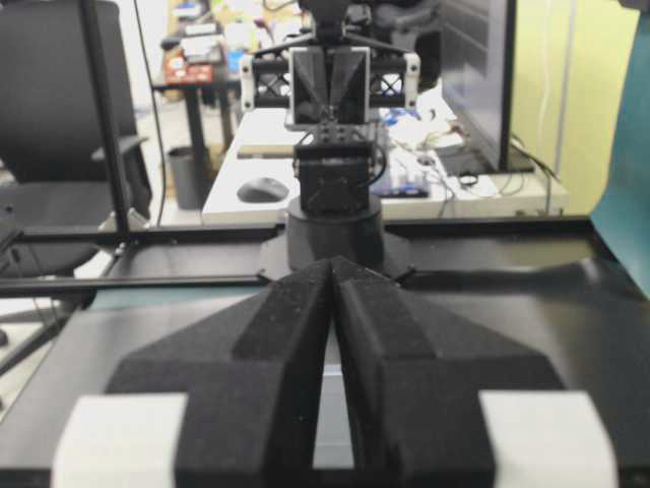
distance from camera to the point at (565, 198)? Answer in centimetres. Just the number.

127.0

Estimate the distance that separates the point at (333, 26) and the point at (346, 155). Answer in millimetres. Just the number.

147

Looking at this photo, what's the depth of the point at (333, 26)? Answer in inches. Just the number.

21.2

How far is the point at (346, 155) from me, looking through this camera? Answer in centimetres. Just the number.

65.7

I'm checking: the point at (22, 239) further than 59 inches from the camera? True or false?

False.

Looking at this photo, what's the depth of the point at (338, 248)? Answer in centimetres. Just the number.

69.1

